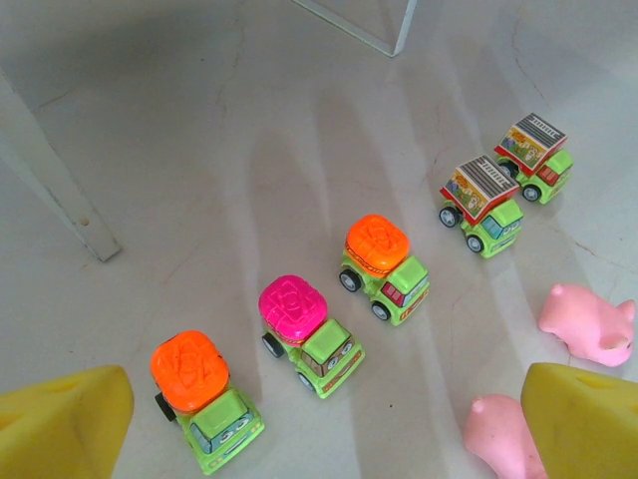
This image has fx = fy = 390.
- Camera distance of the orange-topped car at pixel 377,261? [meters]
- roughly 0.187 m
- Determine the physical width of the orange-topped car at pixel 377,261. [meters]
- roughly 0.034 m
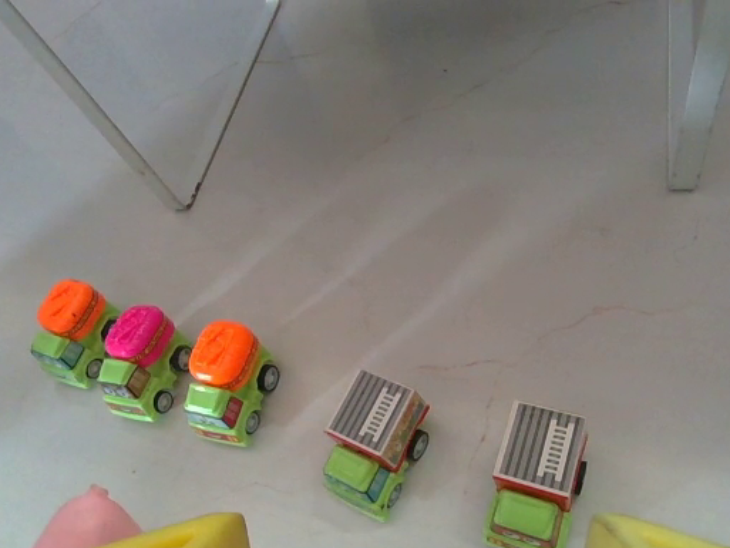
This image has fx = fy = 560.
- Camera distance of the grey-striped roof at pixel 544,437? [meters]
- roughly 0.189 m
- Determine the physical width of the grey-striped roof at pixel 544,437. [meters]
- roughly 0.025 m
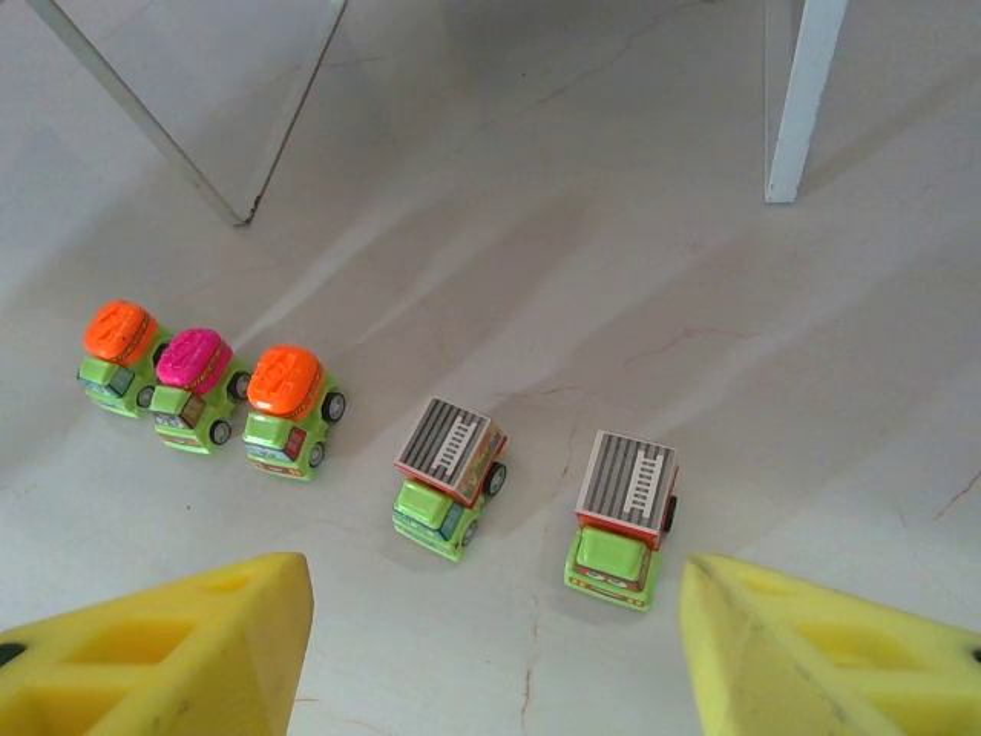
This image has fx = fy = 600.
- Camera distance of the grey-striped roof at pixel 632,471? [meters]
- roughly 0.188 m
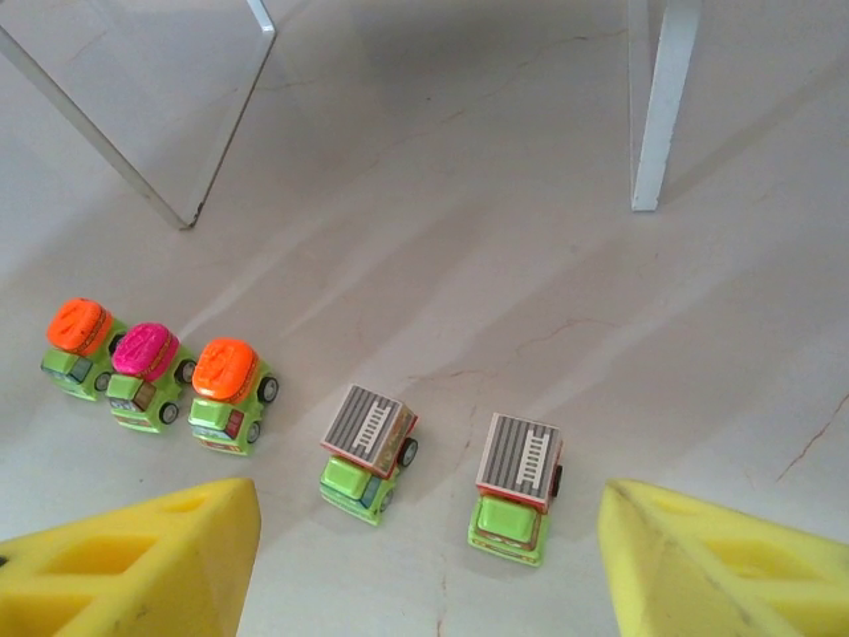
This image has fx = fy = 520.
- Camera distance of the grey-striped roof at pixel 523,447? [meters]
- roughly 0.192 m
